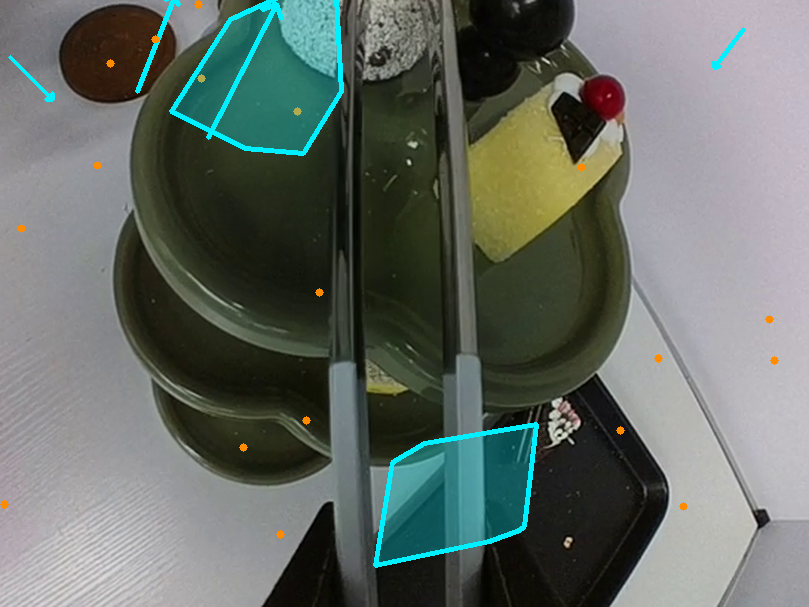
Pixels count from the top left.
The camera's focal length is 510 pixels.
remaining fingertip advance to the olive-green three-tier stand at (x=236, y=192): 83 millimetres
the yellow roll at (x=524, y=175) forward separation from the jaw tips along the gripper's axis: 86 millimetres
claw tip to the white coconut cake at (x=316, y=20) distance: 153 millimetres
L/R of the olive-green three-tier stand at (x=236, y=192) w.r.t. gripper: Left
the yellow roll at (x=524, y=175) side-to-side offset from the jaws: 34 millimetres to the right
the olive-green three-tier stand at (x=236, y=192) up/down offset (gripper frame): 42 millimetres up
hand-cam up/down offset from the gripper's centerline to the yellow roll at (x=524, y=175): 46 millimetres up
